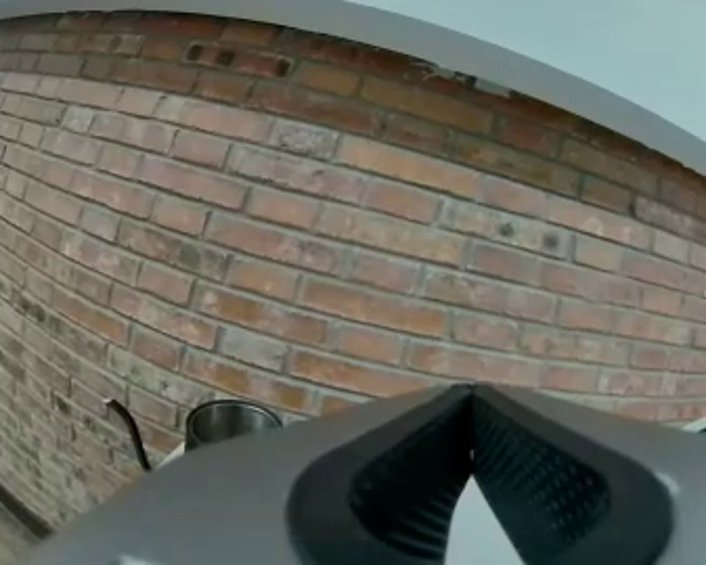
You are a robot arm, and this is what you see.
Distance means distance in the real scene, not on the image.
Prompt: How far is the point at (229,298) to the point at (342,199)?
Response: approx. 9.4 inches

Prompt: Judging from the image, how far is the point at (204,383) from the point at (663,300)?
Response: approx. 33.7 inches

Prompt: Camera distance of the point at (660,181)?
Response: approx. 15.6 inches

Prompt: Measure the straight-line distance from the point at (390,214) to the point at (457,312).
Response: approx. 7.4 inches

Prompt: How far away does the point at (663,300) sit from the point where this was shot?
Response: approx. 16.5 inches

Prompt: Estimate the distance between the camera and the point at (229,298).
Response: approx. 21.1 inches

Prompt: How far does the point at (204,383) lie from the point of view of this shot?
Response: approx. 22.0 inches

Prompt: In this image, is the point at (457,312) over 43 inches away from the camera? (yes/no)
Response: no

